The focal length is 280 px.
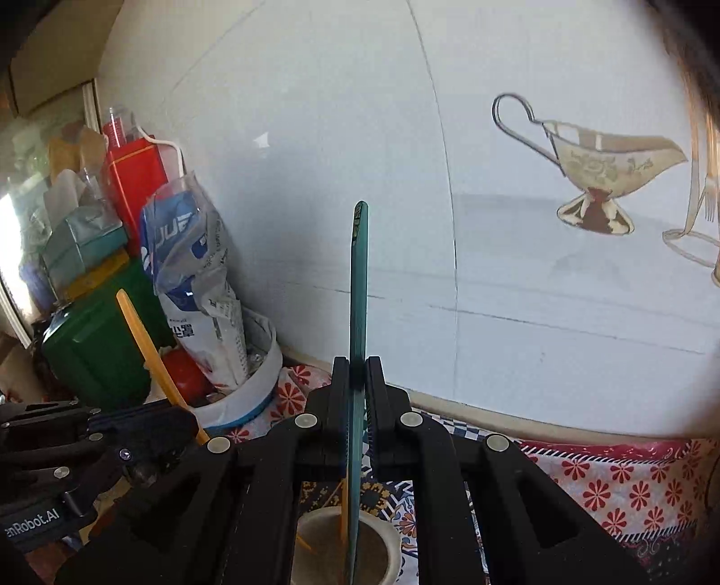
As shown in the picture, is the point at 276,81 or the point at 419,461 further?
the point at 276,81

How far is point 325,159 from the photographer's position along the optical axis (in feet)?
0.648

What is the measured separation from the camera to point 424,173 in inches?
6.47

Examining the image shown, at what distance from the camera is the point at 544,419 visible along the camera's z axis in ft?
0.703

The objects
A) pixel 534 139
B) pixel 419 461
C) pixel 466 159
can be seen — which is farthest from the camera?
pixel 466 159

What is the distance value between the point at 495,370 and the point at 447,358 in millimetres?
47

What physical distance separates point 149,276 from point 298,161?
0.576 feet

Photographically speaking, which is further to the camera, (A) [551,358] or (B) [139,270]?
(B) [139,270]

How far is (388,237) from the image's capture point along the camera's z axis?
21.0cm

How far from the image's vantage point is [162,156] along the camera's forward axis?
1.067ft

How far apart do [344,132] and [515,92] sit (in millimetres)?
120

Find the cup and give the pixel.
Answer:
(392, 540)

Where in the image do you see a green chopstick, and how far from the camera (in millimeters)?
(359, 288), 125 millimeters

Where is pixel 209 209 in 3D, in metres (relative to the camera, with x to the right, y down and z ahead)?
(-0.169, -0.104, 0.287)

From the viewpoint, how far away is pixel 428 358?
10.36 inches

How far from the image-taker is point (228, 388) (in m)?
0.289

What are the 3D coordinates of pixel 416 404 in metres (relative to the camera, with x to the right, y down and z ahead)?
(0.073, 0.122, 0.293)

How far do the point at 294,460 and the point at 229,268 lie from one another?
374mm

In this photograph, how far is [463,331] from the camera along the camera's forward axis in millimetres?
220
